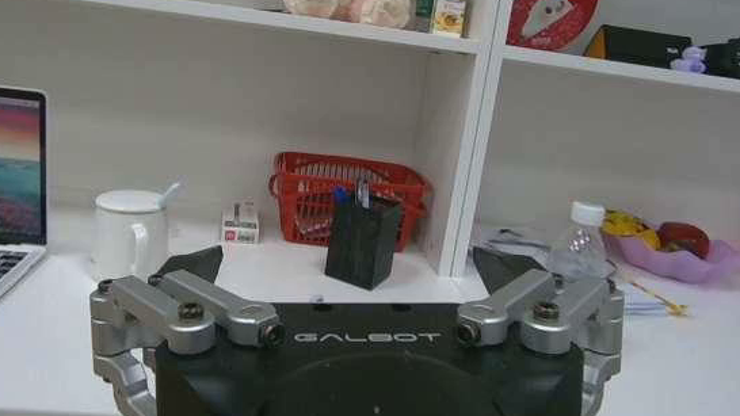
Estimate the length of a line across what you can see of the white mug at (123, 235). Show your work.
Actual size ≈ 8.1 cm
Edge pixels: (95, 235), (167, 235)
Size in pixels = 167 − 95 = 72 px
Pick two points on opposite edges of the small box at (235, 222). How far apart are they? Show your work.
Actual size ≈ 5.7 cm
Edge pixels: (221, 222), (258, 222)
Size in pixels = 258 − 221 = 37 px
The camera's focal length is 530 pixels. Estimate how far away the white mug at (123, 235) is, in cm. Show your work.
Distance from the camera = focal length × actual size ÷ size in pixels = 530 × 8.1 ÷ 72 = 59.6 cm
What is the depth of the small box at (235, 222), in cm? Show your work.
Distance from the camera = focal length × actual size ÷ size in pixels = 530 × 5.7 ÷ 37 = 81.6 cm
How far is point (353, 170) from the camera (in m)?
0.974
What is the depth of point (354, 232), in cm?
70.3
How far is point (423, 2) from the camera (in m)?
0.812
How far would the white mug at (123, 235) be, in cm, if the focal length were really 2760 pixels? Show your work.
Distance from the camera = focal length × actual size ÷ size in pixels = 2760 × 8.1 ÷ 72 = 310.5 cm
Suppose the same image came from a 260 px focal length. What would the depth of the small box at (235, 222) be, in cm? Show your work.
Distance from the camera = focal length × actual size ÷ size in pixels = 260 × 5.7 ÷ 37 = 40.1 cm
